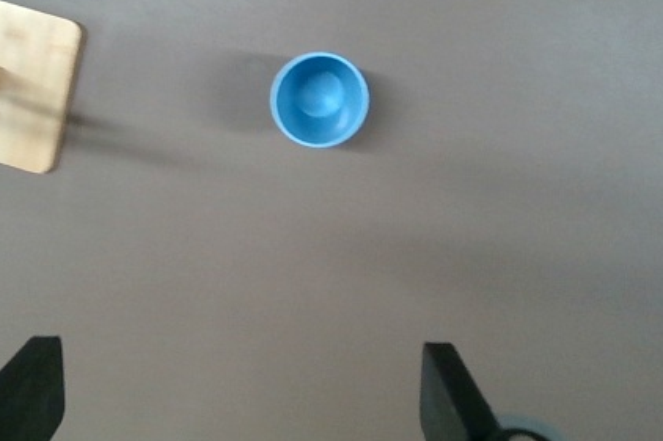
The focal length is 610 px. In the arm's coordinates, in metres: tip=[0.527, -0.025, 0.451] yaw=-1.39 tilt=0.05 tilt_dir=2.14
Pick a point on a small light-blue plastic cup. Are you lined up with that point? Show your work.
Small light-blue plastic cup: at (319, 96)
Where the gripper would land: (293, 159)
Error right in the picture ≈ 0.027 m
Error up in the picture ≈ 0.063 m
Picture right, in the arm's axes = (cos(yaw), sin(yaw)) = (cos(-1.39), sin(-1.39)) = (0.180, -0.984)
Picture up, in the arm's axes = (-sin(yaw), cos(yaw)) = (0.984, 0.180)
Move = error right × picture right + error up × picture up = 0.027 × (0.180, -0.984) + 0.063 × (0.984, 0.180) = (0.067, -0.015) m
New position = tip + move = (0.527, -0.025) + (0.067, -0.015) = (0.594, -0.040) m
Distance to move = √(0.067² + (-0.015)²) = 0.069 m
Lined up (within 0.02 m)? 0.069 ≥ 0.02, so no
